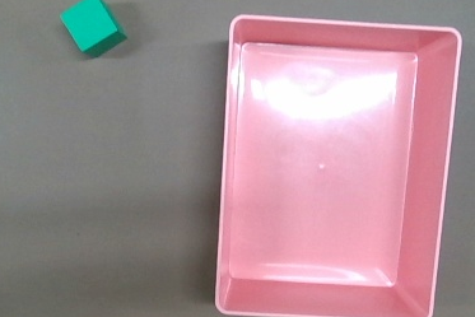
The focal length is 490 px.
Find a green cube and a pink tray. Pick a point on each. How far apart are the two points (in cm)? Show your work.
Green cube: pixel (89, 21), depth ≈ 55.4 cm
Pink tray: pixel (340, 108), depth ≈ 61.5 cm
Gap in the image plane ≈ 30.8 cm
Depth gap = 61.5 − 55.4 = 6.1 cm
Straight-line distance = √(gap in the image plane² + depth gap²) = √(30.8² + 6.1²) = 31.4 cm
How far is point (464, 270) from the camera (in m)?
0.64
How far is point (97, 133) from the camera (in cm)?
62.1
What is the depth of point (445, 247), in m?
0.64
